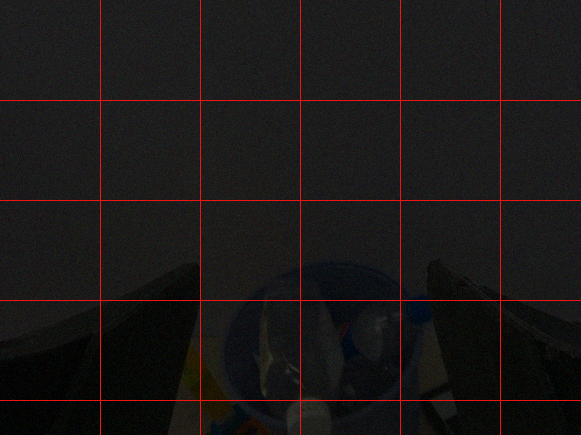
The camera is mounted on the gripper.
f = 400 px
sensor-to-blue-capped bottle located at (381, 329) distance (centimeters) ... 45.7
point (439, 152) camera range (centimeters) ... 55.1
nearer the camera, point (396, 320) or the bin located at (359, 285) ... point (396, 320)
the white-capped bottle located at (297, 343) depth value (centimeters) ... 41.8
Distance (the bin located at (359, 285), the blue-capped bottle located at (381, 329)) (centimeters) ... 11.2
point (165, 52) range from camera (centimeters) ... 56.0
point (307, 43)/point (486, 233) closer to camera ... point (307, 43)
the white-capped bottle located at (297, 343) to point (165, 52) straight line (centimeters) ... 43.1
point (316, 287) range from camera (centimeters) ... 53.7
